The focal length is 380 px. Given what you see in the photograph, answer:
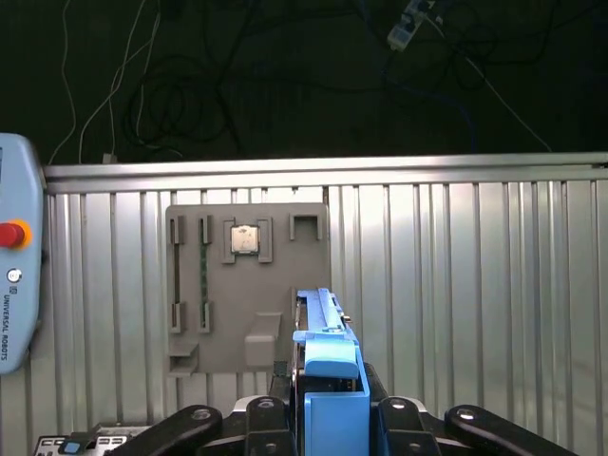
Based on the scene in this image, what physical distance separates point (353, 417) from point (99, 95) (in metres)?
1.482

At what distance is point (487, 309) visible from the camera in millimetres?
487

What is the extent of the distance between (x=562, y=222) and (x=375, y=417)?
49.0 cm

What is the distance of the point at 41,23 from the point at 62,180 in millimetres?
1203

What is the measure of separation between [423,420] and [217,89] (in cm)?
133.9

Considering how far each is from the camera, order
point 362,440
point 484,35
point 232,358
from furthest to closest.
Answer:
1. point 484,35
2. point 232,358
3. point 362,440

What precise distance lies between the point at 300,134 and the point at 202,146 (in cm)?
34.0

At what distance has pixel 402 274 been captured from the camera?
1.598ft

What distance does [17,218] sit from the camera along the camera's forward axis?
0.450 meters

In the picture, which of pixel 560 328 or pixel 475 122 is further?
pixel 475 122

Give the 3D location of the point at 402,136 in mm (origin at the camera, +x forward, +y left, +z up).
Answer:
(1288, -337, 332)

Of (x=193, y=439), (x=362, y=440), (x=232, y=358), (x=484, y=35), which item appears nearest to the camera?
(x=193, y=439)

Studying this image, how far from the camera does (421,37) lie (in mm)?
1275

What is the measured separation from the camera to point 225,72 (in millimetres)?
1284

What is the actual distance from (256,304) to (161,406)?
18.5 cm

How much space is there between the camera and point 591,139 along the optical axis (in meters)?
1.288

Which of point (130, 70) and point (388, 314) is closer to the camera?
point (388, 314)

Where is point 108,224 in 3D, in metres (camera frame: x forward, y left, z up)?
(0.485, 0.253, 0.011)

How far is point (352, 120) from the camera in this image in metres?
1.286

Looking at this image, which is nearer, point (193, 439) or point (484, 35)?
point (193, 439)

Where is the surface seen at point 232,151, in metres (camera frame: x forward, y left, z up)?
(1.293, 0.247, 0.280)

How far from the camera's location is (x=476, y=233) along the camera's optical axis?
1.599ft

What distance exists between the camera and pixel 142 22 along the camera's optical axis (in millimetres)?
1286
